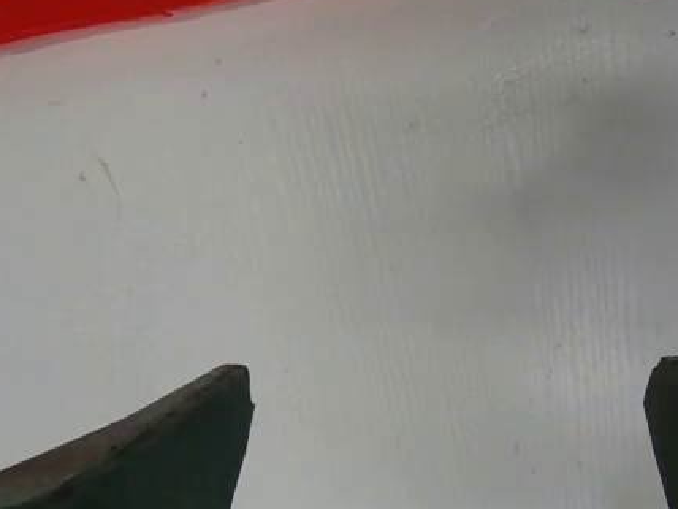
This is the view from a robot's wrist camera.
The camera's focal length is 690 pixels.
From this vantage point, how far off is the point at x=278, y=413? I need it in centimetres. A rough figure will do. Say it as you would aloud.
Thirty-five centimetres
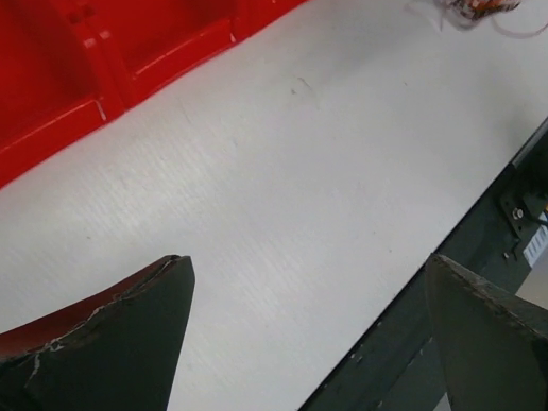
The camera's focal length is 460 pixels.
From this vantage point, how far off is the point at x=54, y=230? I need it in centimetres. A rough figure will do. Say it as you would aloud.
Thirty-five centimetres
